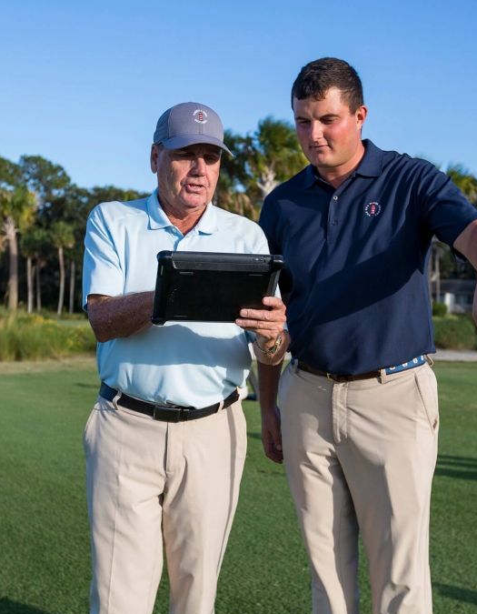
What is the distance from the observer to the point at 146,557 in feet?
8.67

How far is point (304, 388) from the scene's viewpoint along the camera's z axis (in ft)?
9.29

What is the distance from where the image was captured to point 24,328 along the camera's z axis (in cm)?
1838

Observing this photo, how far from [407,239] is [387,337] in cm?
35

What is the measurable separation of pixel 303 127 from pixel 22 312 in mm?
22478

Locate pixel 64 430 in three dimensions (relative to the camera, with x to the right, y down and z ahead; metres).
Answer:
(-1.91, 1.36, 8.55)

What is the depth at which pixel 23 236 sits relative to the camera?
63599mm

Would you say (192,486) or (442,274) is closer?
(192,486)

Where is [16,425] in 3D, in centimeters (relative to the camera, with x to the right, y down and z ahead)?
(-250, 133, 880)

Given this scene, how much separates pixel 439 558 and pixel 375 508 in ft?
6.83

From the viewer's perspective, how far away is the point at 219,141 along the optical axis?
107 inches

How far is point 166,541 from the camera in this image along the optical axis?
2.74 m

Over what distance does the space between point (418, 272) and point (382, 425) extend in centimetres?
55

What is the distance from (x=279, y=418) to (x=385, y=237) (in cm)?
87

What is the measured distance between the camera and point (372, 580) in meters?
2.72

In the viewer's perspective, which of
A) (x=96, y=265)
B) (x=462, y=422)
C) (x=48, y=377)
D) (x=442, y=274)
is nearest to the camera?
(x=96, y=265)

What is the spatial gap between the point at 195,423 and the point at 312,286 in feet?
2.11

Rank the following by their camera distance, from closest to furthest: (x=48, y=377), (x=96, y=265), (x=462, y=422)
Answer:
(x=96, y=265), (x=462, y=422), (x=48, y=377)

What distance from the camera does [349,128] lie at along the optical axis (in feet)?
9.12

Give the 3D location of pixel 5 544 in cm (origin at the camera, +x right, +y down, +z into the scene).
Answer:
(-139, 142, 466)

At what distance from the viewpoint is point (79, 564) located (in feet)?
14.3

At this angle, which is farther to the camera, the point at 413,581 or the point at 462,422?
the point at 462,422

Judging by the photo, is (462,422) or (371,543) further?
(462,422)
